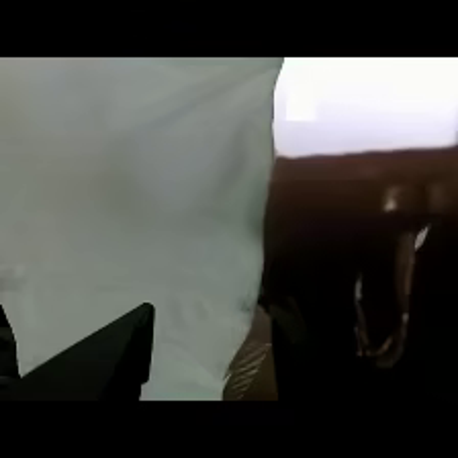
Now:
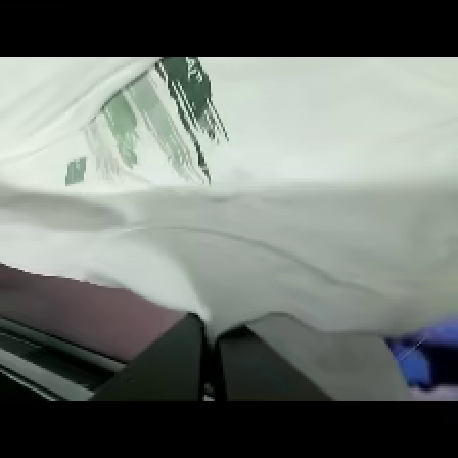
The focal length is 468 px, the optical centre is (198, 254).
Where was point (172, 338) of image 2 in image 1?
on the gripper
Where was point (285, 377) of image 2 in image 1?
on the gripper
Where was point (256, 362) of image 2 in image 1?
on the gripper
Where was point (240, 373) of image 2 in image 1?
on the gripper
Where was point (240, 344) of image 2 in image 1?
on the gripper
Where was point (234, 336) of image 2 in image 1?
on the gripper
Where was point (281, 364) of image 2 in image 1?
on the gripper
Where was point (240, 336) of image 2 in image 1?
on the gripper
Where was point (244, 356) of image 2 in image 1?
on the gripper
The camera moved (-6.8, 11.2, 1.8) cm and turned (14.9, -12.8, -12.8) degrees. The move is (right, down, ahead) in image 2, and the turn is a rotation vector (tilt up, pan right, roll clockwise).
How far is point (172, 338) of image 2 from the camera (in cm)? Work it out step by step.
Match in image 1: it moves with the camera, so can't triangulate
Depth ~ 13.3 cm
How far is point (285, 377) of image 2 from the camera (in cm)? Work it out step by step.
Match in image 1: it moves with the camera, so can't triangulate
Depth ~ 10.5 cm
